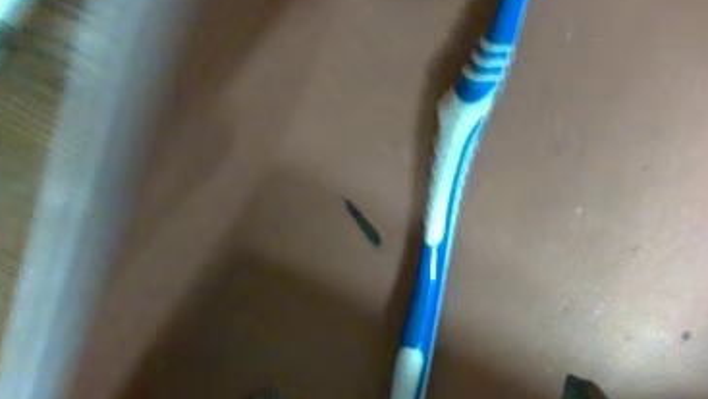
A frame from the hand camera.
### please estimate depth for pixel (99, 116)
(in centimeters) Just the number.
18.1

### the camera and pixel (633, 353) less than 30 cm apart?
yes

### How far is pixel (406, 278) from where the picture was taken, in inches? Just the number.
6.8

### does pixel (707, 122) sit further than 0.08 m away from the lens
yes

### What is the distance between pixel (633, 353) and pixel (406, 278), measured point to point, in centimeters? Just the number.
6.5

